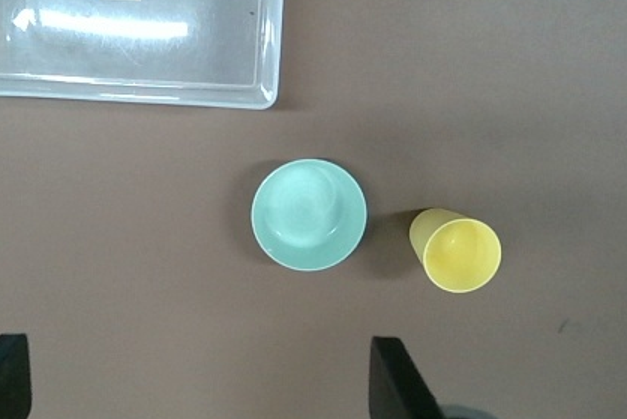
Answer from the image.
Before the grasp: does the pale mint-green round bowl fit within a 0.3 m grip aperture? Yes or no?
Yes.
